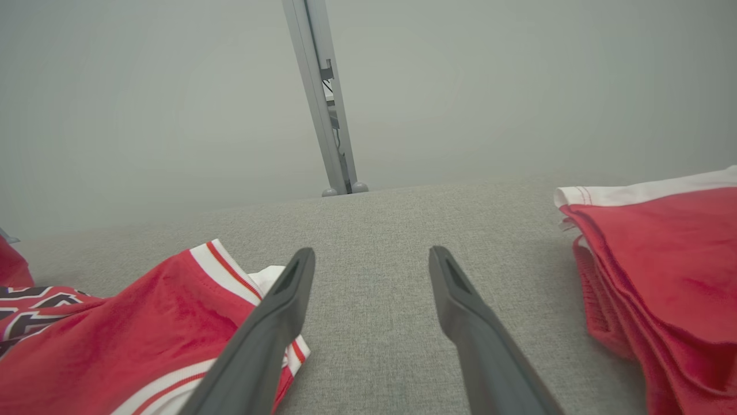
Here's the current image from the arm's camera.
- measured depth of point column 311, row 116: 591 millimeters.
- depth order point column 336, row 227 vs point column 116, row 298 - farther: Point column 336, row 227.
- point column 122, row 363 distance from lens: 151 millimeters.
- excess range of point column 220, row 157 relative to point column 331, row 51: 106 millimeters.
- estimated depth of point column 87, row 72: 544 millimeters.
